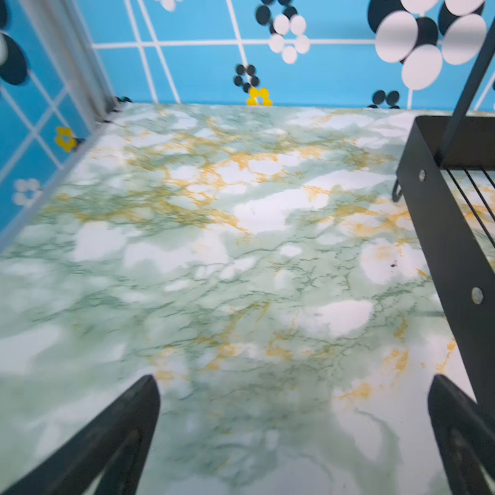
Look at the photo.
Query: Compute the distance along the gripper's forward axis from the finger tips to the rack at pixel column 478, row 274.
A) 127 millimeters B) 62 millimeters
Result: B)
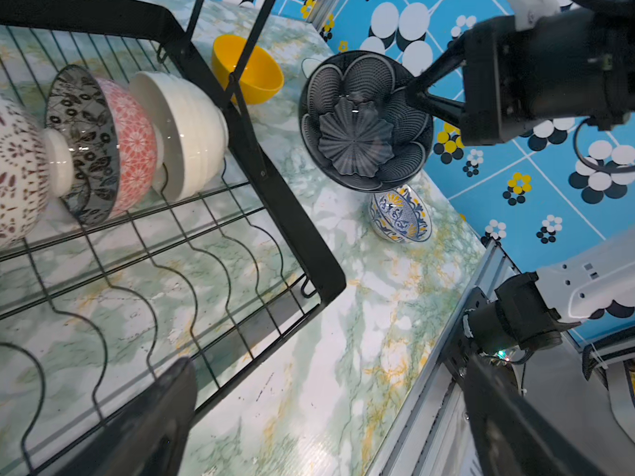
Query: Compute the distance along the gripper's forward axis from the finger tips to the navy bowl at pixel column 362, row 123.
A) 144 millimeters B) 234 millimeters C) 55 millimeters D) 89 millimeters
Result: B)
